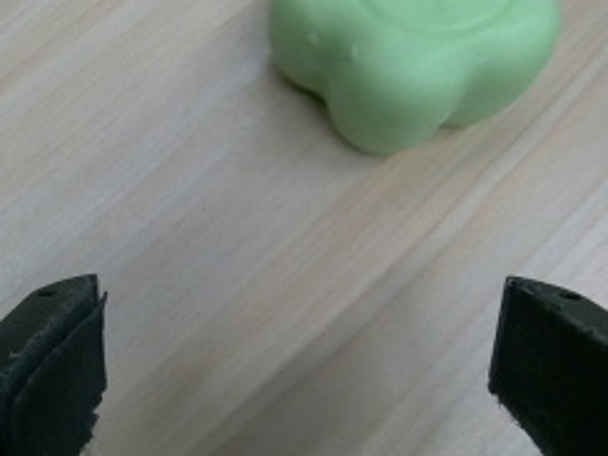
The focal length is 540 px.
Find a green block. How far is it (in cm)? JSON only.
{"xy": [414, 43], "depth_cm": 11.2}
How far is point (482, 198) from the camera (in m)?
0.143
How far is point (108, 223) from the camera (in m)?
0.139
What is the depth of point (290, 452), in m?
0.129
